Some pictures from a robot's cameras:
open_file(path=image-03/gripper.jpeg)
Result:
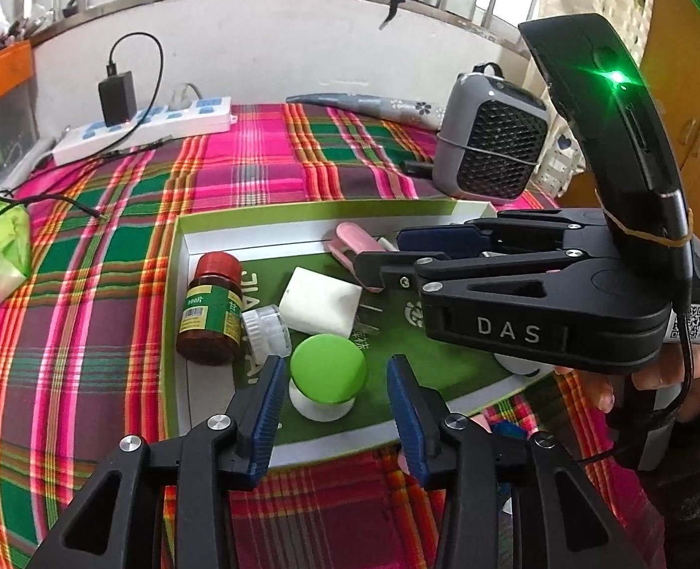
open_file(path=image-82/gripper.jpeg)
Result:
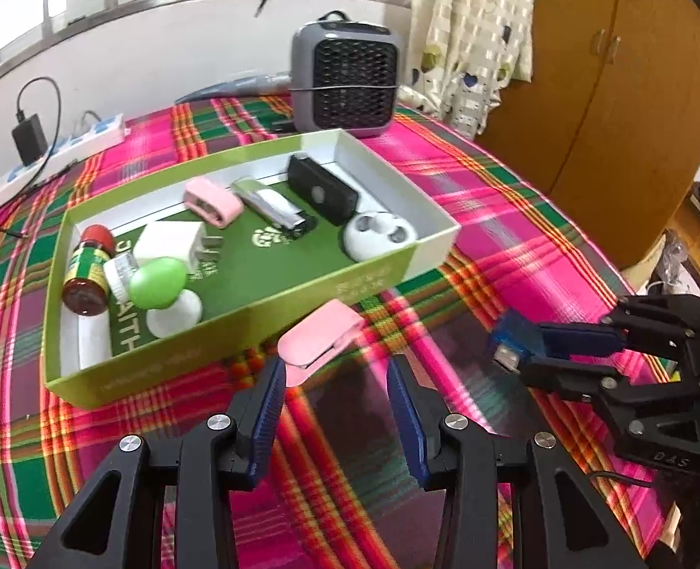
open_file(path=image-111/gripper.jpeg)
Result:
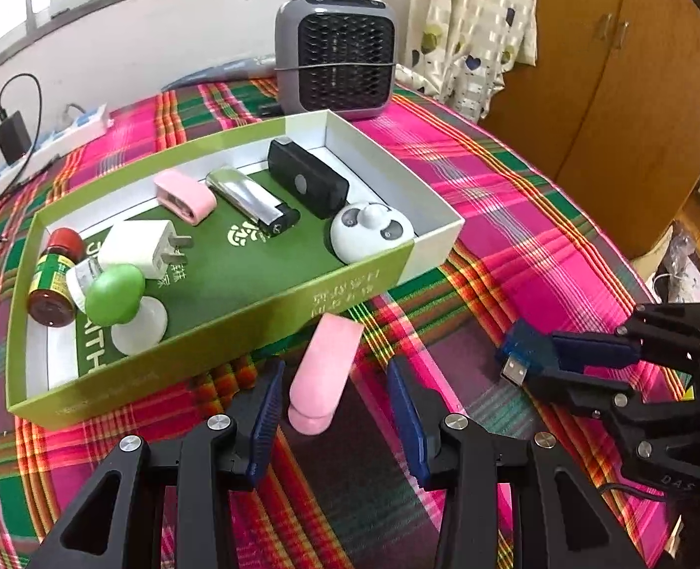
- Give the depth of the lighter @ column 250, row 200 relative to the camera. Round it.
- 17 centimeters
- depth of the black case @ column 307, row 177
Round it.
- 17 centimeters
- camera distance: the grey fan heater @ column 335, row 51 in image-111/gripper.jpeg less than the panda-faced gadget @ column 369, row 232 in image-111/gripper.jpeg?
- no
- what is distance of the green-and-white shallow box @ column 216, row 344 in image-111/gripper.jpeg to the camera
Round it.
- 11 centimeters
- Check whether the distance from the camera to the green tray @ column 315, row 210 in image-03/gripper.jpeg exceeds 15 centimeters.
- yes
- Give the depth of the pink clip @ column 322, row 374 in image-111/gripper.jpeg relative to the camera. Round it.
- 11 centimeters
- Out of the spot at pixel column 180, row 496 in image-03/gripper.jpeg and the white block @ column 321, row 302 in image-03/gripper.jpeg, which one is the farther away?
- the white block @ column 321, row 302 in image-03/gripper.jpeg
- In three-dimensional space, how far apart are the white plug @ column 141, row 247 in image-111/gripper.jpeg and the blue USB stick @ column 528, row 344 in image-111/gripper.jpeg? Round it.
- 20 centimeters
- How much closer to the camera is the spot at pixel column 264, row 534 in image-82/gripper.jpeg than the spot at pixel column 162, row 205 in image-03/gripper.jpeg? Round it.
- 12 centimeters
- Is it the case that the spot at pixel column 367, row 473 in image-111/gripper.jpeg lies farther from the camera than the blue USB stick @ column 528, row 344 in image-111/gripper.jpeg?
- no
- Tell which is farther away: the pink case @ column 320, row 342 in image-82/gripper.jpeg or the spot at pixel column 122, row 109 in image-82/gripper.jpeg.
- the spot at pixel column 122, row 109 in image-82/gripper.jpeg
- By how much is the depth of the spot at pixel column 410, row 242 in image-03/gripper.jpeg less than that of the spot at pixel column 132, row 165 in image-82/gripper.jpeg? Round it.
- 5 centimeters
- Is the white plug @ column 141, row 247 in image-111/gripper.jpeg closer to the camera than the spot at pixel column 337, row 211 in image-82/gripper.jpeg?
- yes
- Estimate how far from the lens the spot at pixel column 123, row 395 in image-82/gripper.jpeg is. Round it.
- 11 centimeters
